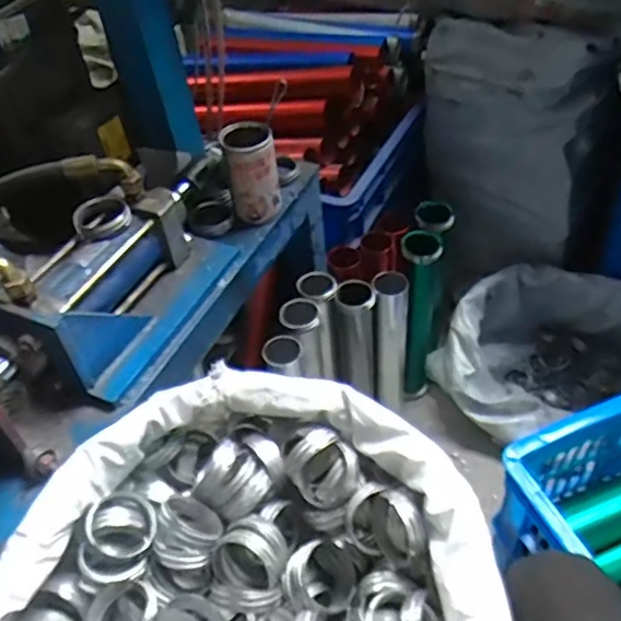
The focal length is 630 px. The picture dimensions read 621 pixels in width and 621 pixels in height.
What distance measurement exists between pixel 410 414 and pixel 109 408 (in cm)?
68.3

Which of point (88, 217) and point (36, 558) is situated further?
point (88, 217)

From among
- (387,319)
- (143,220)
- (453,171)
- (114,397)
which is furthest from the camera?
(453,171)

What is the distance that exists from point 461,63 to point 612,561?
84.1 centimetres

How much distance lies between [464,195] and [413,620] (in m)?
0.94

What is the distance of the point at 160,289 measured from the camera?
0.72 m

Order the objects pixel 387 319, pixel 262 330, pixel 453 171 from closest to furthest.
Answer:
1. pixel 387 319
2. pixel 262 330
3. pixel 453 171

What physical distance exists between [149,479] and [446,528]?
0.28m

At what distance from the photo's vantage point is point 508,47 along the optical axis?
41.66 inches

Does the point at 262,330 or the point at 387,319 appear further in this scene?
the point at 262,330

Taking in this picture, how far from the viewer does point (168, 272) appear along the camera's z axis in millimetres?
733

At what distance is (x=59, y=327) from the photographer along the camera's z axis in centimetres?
55.6

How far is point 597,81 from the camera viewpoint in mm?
995

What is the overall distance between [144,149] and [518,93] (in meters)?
0.65

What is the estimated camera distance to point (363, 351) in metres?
0.98

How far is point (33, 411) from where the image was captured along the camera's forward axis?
2.046 ft

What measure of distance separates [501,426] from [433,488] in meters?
0.64

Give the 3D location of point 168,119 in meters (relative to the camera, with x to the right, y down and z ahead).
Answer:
(-0.177, -0.238, 0.785)

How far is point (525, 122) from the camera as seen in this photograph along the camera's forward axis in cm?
108.4

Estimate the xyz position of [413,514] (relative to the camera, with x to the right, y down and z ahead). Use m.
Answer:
(0.082, 0.161, 0.497)

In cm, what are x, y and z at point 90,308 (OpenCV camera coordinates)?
(-21.8, -0.2, 62.2)

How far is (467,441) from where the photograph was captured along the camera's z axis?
1140 mm

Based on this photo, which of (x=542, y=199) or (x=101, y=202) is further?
(x=542, y=199)
